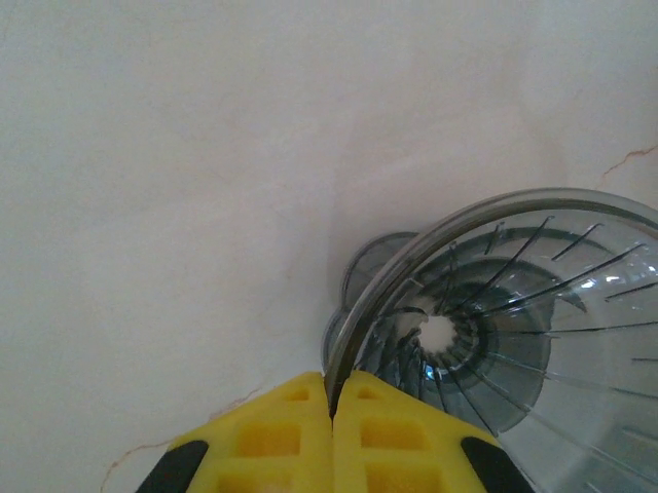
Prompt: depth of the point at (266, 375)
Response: Approx. 16.8 centimetres.

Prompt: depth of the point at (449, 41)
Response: Approx. 16.5 centimetres.

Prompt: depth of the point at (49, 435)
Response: Approx. 16.4 centimetres.

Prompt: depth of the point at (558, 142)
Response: Approx. 16.9 centimetres.

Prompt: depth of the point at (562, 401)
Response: Approx. 14.4 centimetres.

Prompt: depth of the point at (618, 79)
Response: Approx. 16.9 centimetres.

